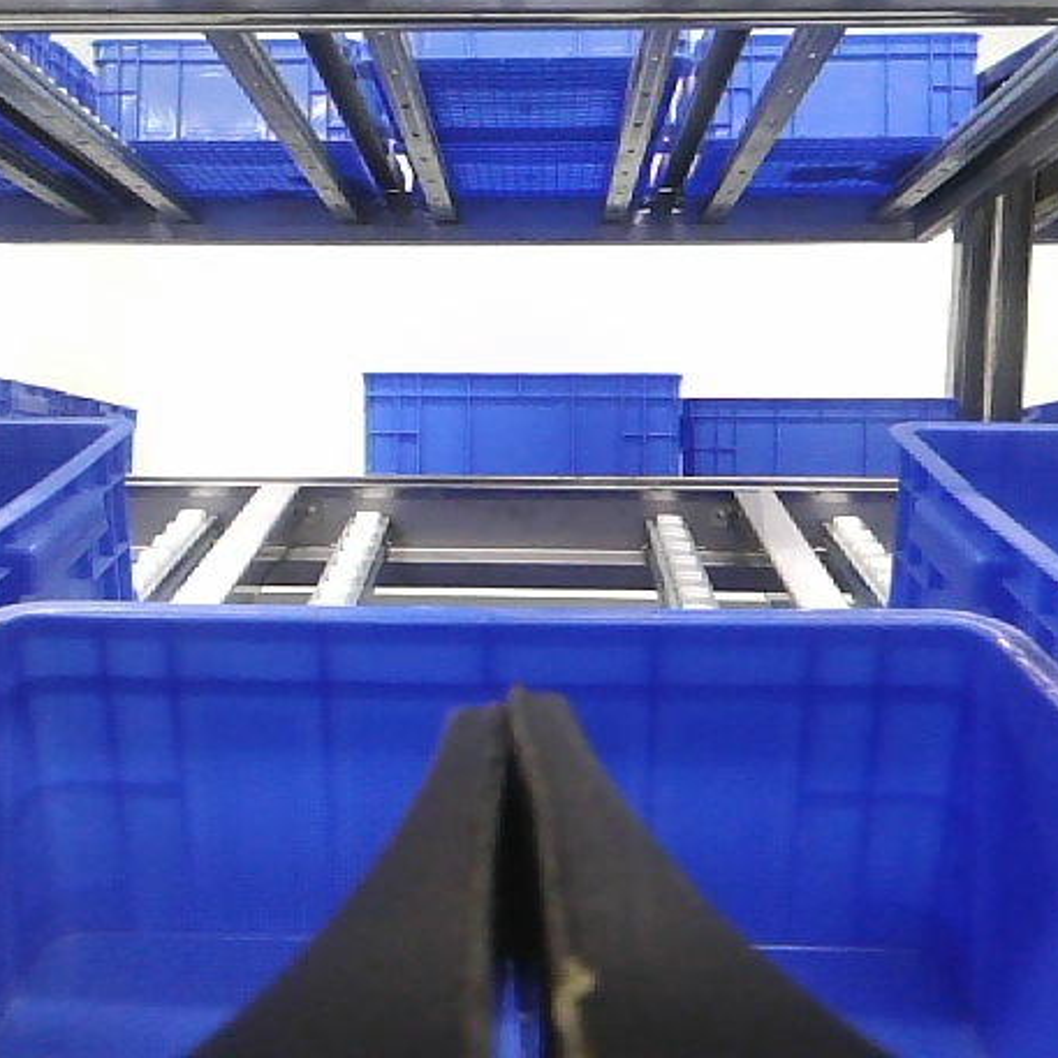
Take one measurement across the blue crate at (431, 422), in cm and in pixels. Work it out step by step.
Physical size ≈ 36.8 cm
Opposite edges: (366, 423), (679, 426)
Apparent size = √((679 - 366)² + (426 - 423)²) = 313 px
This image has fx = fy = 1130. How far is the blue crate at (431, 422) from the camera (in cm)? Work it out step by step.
Depth = focal length · physical size / apparent size = 1130 · 36.8 / 313 = 132.9 cm
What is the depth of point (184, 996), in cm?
47.3
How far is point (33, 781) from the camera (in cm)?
48.1
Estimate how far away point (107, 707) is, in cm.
47.6
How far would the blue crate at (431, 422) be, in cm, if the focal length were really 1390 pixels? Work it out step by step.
Depth = focal length · physical size / apparent size = 1390 · 36.8 / 313 = 163.4 cm
